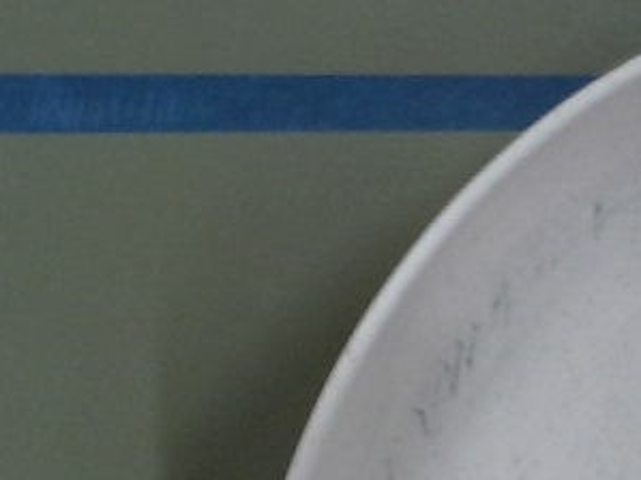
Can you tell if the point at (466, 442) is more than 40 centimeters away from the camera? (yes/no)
no
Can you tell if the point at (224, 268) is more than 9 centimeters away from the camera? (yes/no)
yes
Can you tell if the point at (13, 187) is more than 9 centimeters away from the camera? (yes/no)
yes
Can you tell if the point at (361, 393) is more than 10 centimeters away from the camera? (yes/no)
yes
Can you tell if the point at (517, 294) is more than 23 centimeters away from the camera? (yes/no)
no
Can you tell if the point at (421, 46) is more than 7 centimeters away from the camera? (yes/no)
yes
